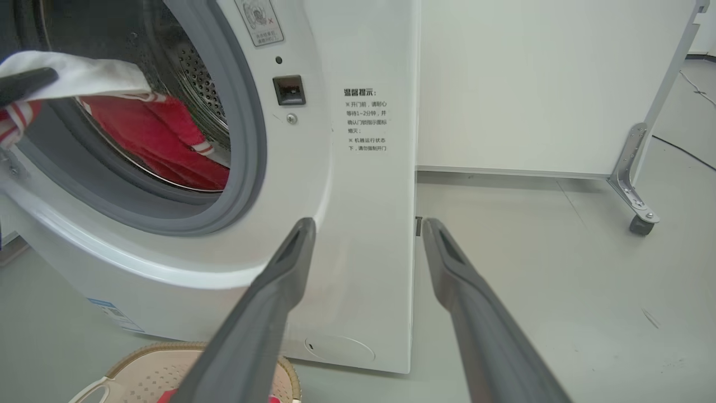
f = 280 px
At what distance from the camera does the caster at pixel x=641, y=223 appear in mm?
635 mm
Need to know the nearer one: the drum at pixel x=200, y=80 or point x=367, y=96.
point x=367, y=96
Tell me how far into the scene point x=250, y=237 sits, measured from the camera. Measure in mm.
309 mm
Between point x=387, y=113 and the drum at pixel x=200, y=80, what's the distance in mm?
557 mm
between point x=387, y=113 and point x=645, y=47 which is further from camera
point x=645, y=47
